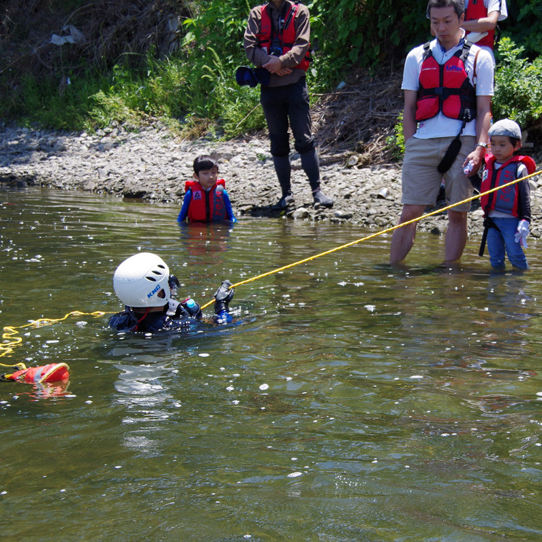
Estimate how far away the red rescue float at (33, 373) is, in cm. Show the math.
Edges: (5, 378), (69, 367)
Real span ≈ 36.5 cm
Span in pixels = √((69 − 5)² + (378 − 367)²) = 65 px
Focal length ≈ 730 px
Distance from the camera = focal length × real span ÷ span in pixels = 730 × 36.5 ÷ 65 = 409.9 cm
